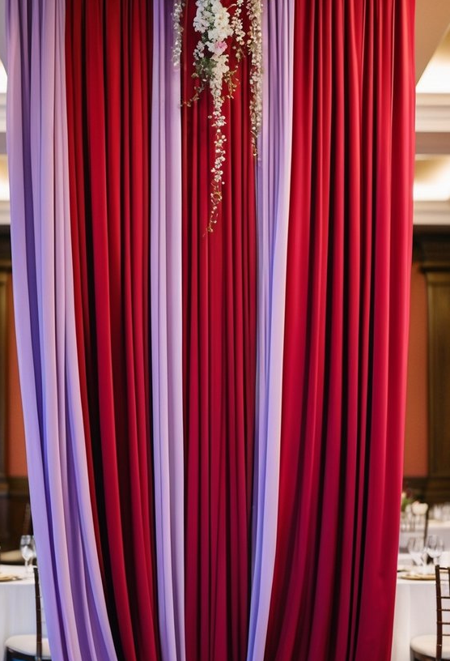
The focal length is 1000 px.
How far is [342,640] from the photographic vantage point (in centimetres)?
471

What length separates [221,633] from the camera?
4780 millimetres

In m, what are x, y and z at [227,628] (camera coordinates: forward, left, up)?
(4.82, -0.01, -1.45)

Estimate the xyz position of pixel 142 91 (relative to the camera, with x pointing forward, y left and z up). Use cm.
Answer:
(493, 41, 117)

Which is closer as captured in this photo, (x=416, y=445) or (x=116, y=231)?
(x=116, y=231)

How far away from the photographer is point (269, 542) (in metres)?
4.67

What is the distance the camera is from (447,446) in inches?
463

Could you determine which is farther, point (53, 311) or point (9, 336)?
point (9, 336)

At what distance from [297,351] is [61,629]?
1.73 metres

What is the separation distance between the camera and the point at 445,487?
38.2 ft

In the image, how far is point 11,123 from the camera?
4.80m

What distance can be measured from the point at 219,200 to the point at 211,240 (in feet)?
0.65

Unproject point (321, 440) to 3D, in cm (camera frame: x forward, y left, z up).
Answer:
(489, -47, -54)

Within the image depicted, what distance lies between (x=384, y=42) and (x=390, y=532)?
2414 mm

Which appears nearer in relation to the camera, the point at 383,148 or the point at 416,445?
the point at 383,148

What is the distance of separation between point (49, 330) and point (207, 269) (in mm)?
827

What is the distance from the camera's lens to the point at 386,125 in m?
4.97

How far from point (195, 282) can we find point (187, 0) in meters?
1.38

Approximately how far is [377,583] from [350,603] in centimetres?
17

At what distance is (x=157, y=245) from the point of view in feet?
15.9

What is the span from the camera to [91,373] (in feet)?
15.9
